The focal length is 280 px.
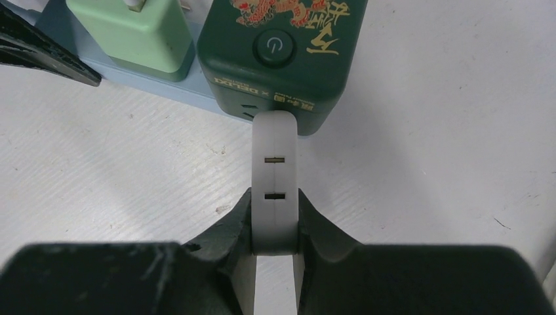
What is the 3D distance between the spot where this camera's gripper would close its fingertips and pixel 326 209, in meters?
0.069

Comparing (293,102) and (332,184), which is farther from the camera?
(332,184)

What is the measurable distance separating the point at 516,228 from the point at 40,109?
35.8 centimetres

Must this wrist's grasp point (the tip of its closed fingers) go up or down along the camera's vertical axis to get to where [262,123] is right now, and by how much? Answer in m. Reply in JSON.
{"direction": "up", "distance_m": 0.031}

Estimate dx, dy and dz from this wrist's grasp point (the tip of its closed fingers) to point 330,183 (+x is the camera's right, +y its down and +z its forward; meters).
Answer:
(0.040, 0.001, 0.051)

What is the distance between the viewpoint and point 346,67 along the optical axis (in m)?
0.105

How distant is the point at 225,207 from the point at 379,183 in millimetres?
113

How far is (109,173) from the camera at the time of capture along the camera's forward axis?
0.213 metres

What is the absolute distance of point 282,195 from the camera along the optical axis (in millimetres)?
109

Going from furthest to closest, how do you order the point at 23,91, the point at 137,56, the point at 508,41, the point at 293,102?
the point at 23,91 → the point at 508,41 → the point at 137,56 → the point at 293,102

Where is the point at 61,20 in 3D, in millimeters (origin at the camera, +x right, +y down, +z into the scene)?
(-126, -80, 164)

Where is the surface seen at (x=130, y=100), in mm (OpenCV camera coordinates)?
(-106, -41, 204)

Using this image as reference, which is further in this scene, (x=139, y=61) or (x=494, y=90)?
(x=494, y=90)

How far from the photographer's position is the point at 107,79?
0.203 m

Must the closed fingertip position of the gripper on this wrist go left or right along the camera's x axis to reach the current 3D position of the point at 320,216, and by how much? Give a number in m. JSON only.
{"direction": "right", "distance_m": 0.018}

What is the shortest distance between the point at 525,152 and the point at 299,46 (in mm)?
184

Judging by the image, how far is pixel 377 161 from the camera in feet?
0.640

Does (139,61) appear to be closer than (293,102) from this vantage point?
No

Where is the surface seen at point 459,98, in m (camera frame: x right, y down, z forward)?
(0.123, -0.039, 0.185)

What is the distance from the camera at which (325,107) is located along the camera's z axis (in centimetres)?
11.1

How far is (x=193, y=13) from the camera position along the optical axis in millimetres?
191

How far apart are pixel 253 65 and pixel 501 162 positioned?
0.187 meters

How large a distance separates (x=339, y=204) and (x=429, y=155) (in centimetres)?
7.0

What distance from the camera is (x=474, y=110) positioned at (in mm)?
186

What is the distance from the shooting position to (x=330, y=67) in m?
0.104

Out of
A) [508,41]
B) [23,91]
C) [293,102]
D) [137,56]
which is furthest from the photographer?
[23,91]

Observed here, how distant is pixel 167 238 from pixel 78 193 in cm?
7.8
